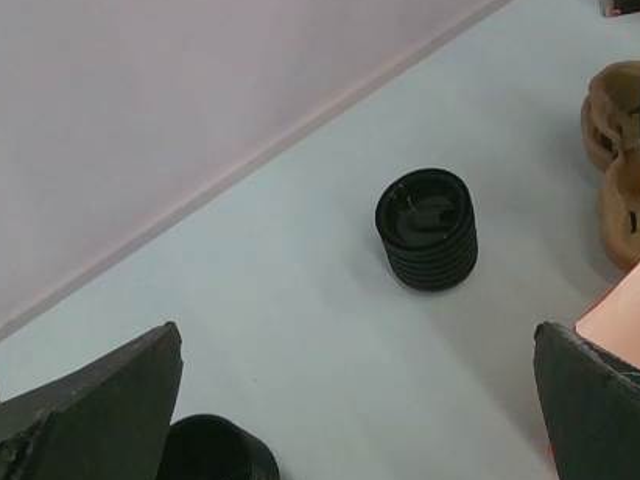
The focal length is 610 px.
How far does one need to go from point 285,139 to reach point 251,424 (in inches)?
14.10

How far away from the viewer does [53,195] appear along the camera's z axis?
67.2 centimetres

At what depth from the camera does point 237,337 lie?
64.1 centimetres

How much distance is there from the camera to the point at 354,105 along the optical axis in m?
0.776

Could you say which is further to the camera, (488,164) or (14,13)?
(488,164)

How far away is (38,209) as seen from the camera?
2.209 ft

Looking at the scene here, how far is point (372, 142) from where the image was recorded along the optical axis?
2.401ft

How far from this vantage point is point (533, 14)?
77.1cm

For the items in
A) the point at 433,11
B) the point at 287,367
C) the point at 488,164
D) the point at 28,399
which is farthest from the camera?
the point at 433,11

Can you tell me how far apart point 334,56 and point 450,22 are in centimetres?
17.6

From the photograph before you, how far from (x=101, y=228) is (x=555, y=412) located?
67.7 cm

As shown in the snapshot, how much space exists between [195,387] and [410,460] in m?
0.234

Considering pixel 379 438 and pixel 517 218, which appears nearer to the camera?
pixel 379 438

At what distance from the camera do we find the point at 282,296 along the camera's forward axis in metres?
0.652

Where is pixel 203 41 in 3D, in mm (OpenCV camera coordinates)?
(-120, -204, 646)

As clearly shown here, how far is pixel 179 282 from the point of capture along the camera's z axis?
702 millimetres

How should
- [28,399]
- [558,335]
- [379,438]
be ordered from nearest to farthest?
1. [28,399]
2. [558,335]
3. [379,438]

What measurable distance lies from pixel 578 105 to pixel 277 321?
41.3 centimetres

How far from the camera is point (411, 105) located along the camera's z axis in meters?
0.746

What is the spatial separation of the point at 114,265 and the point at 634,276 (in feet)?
1.997

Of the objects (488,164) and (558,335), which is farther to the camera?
(488,164)

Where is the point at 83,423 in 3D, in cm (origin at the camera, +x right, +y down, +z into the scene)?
(-3.8, 3.0, 9.9)

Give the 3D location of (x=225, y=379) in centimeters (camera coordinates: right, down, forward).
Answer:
(-9.6, 14.2, 61.9)
